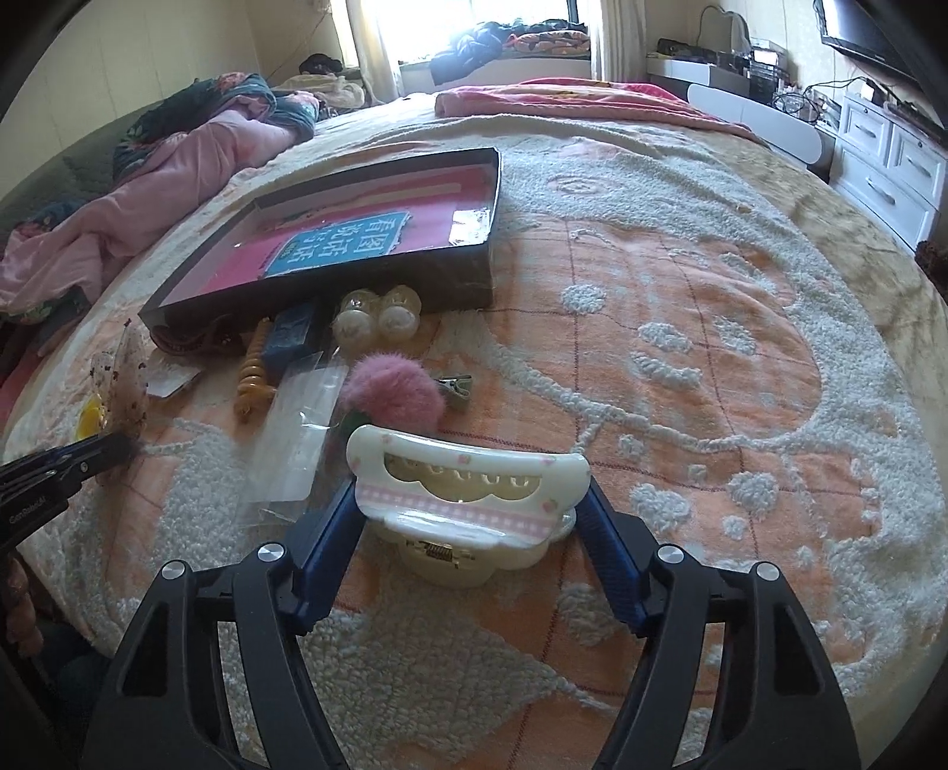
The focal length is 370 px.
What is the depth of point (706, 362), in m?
0.15
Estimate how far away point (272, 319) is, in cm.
20.7
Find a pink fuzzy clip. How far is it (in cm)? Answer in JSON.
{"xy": [386, 386], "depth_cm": 12.8}
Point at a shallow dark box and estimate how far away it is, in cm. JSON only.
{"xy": [449, 276], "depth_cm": 18.2}
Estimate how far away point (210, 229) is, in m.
0.46
